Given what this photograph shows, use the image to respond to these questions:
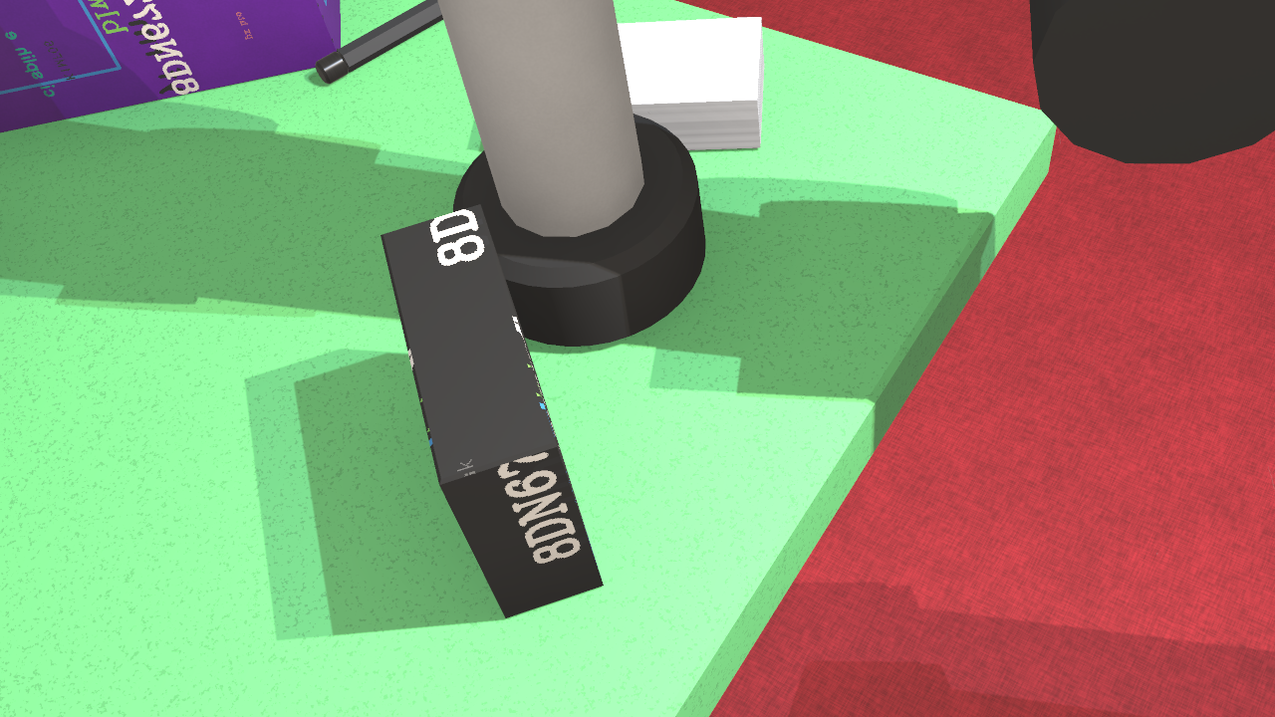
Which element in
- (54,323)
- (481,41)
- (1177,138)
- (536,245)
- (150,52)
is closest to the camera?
(1177,138)

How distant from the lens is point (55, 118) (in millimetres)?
467

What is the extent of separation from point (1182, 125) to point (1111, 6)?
3.5 centimetres

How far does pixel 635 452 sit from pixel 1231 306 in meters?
1.017

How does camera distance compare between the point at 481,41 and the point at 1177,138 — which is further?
the point at 481,41

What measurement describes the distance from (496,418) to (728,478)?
0.086 m

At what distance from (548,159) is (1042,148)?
17.5 cm

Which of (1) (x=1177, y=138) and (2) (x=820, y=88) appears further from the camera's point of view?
(2) (x=820, y=88)

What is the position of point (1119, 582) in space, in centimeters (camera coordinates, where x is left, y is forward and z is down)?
(-40.3, 103.0, 18.7)

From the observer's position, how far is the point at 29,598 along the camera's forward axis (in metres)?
0.341

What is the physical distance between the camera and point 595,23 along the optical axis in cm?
30.1

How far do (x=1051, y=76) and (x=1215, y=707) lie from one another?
0.865m

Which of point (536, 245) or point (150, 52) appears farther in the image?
point (150, 52)

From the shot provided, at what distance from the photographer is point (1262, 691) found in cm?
96.0

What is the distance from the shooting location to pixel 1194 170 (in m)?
1.292

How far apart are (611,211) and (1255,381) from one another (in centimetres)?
97.2

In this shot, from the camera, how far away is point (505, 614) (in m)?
0.316

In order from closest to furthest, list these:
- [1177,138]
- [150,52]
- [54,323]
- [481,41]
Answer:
[1177,138]
[481,41]
[54,323]
[150,52]

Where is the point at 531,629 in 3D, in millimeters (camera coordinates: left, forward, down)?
(27, 316, 70)

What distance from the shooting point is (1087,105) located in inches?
9.88

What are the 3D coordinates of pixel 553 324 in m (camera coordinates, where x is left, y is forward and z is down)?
(0.024, 0.358, -0.010)

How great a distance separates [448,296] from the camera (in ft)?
0.974

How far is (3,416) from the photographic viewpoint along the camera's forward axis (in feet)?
1.257
